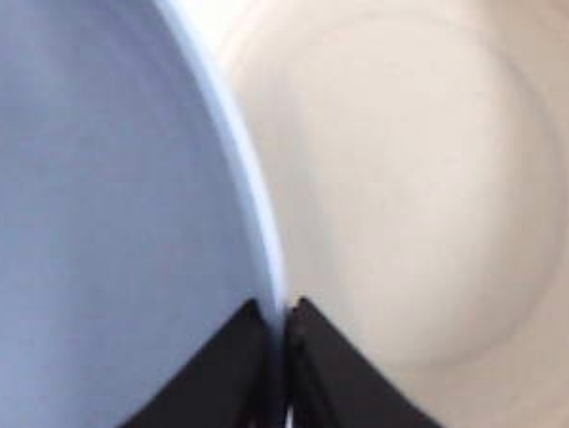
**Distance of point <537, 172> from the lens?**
252 mm.

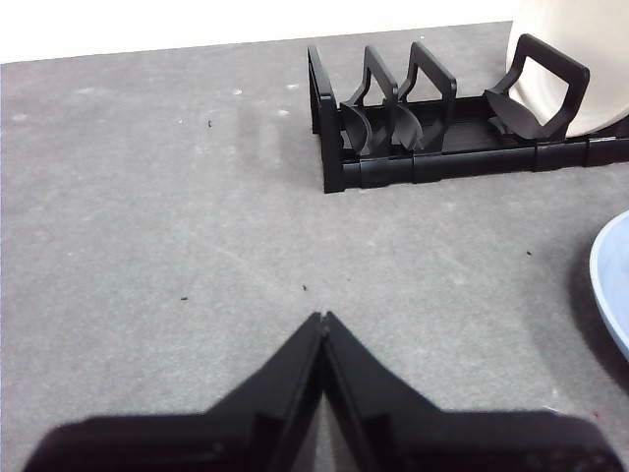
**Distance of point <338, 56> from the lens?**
612 mm.

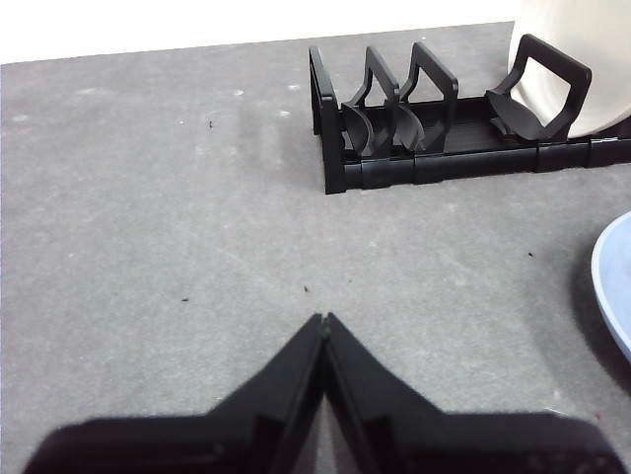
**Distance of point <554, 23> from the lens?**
407 mm.

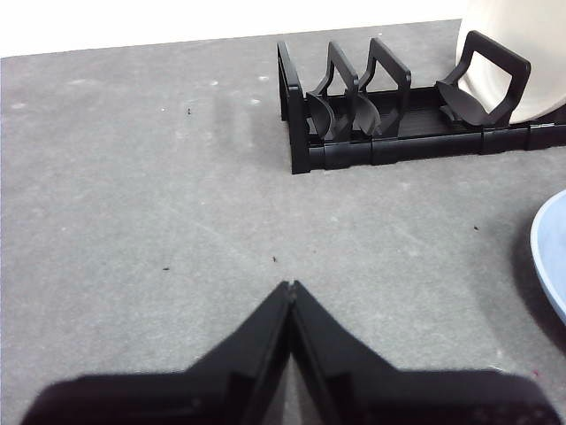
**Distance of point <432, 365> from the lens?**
212 mm.

